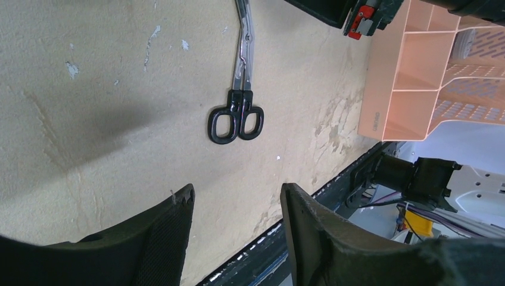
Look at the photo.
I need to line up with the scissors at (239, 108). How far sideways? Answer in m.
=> left: 0.007 metres
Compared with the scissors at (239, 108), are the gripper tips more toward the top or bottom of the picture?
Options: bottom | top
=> bottom
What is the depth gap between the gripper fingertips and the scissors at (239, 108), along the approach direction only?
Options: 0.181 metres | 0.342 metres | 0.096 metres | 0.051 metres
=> 0.096 metres
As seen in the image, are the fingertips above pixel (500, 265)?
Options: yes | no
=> yes
